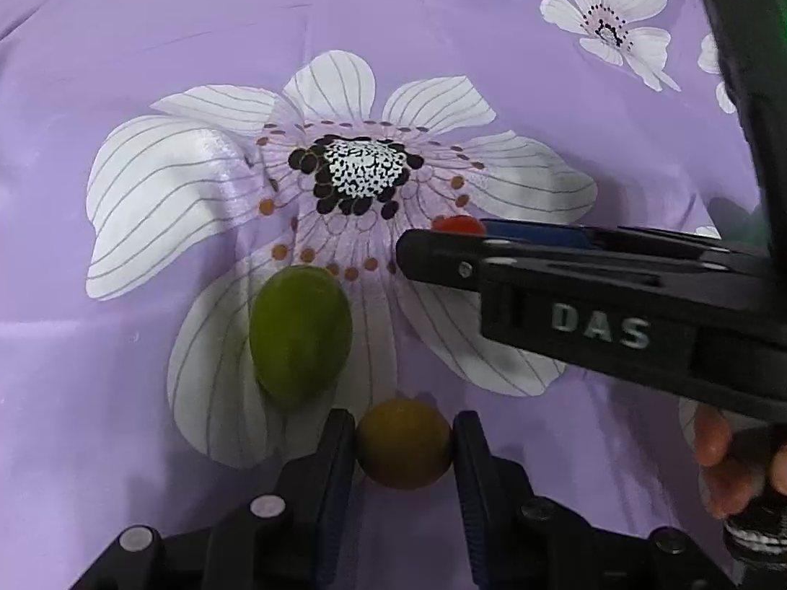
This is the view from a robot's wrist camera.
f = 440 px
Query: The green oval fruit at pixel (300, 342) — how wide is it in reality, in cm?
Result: 3.2 centimetres.
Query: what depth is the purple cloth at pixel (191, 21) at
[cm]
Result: 22.5 centimetres.
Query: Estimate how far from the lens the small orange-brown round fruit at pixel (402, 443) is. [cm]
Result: 10.9 centimetres.
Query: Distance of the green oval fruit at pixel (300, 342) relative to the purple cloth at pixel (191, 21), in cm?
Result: 25.8 centimetres.
